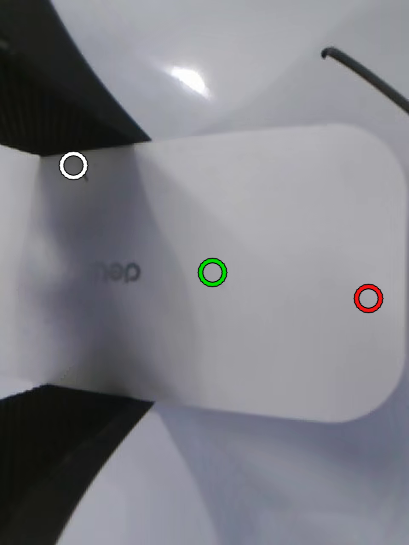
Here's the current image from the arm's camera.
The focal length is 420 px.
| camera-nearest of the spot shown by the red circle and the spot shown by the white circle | spot shown by the red circle |
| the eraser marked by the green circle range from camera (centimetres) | 9 |
